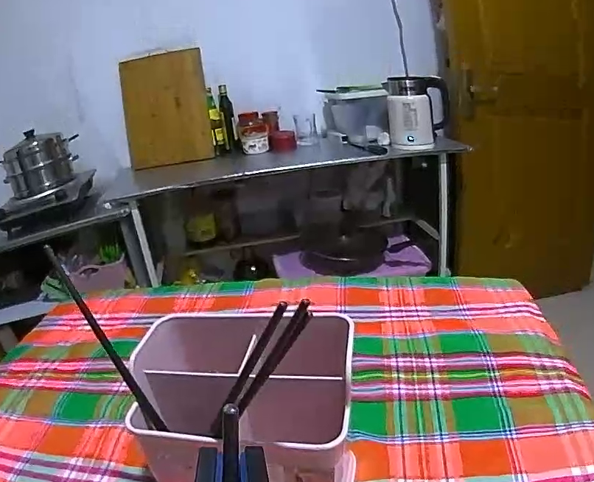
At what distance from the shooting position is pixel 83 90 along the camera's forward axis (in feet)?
5.138

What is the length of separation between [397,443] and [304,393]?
5.49 inches

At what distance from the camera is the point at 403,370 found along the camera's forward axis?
0.441 metres

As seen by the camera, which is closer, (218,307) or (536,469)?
(536,469)

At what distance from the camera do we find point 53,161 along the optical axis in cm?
134.4

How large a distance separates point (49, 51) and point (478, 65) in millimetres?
1568

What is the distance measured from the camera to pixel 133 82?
5.187ft

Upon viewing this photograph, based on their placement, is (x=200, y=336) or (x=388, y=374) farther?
(x=388, y=374)

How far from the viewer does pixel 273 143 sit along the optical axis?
65.21 inches

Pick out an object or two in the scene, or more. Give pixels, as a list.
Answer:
- holder [242,390]

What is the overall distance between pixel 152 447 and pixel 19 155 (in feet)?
4.494

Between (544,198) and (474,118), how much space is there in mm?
484

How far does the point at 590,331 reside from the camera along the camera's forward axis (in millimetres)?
1622

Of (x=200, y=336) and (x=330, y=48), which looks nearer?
(x=200, y=336)

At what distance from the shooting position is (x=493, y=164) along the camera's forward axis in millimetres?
1587

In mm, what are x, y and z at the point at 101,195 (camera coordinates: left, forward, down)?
(647, 1436, -176)

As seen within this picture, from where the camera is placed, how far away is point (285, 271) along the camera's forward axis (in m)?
1.608

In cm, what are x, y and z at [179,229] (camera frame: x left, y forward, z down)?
(43.7, 167.3, -4.8)
